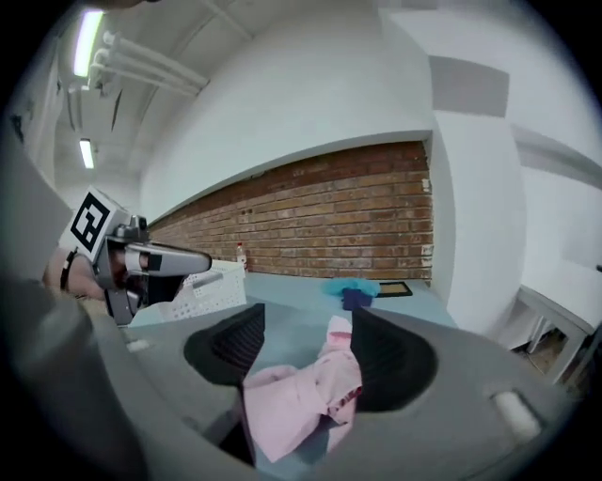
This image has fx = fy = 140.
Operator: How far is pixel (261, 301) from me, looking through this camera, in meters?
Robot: 0.587 meters
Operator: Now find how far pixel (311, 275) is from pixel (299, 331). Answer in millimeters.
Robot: 445 millimeters
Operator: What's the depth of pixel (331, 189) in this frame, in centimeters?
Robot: 72.6 centimeters
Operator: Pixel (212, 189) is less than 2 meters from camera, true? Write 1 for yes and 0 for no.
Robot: 1
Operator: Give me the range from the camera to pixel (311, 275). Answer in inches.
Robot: 32.5 inches
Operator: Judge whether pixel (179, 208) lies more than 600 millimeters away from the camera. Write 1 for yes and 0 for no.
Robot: 1
